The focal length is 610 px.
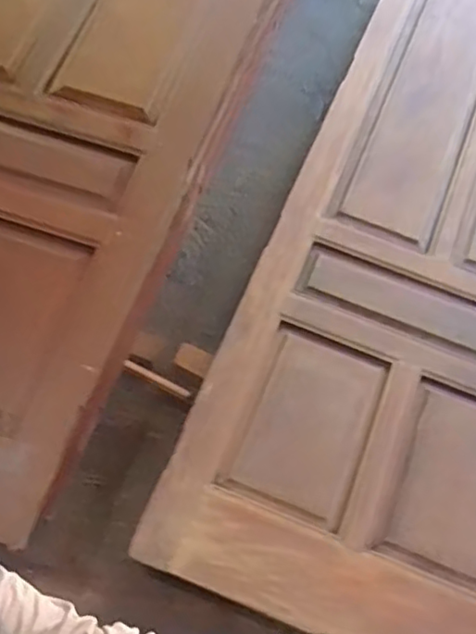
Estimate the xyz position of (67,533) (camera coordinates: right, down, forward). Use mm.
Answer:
(-365, 466, 1263)

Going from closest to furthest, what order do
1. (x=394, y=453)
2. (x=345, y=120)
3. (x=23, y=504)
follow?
(x=23, y=504) < (x=394, y=453) < (x=345, y=120)

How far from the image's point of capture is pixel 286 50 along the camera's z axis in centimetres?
209.0

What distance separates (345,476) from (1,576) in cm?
103.6

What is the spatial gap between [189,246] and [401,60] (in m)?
0.867

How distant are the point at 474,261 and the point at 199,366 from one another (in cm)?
74.9

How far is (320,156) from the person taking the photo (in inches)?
66.49

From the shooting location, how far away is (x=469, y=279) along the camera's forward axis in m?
1.573

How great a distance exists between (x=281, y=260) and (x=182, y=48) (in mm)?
551

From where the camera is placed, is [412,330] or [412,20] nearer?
[412,330]

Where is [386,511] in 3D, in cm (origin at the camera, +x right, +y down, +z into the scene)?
(31.6, 41.6, 127.0)

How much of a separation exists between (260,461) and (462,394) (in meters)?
0.503

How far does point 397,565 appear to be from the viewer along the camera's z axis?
1206 mm

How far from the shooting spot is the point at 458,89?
6.152 feet

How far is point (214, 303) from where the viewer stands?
1.638 metres

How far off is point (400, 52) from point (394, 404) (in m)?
1.109

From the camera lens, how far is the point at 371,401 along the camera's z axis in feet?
4.554

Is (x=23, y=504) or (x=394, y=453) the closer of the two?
(x=23, y=504)

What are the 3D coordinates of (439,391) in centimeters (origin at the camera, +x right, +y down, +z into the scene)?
(46.3, 17.6, 141.1)

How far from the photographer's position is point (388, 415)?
137.7 centimetres

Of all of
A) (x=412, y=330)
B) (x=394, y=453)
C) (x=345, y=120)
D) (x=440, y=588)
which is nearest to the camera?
(x=440, y=588)

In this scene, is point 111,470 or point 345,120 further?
point 345,120

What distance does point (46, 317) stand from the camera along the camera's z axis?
1217 millimetres
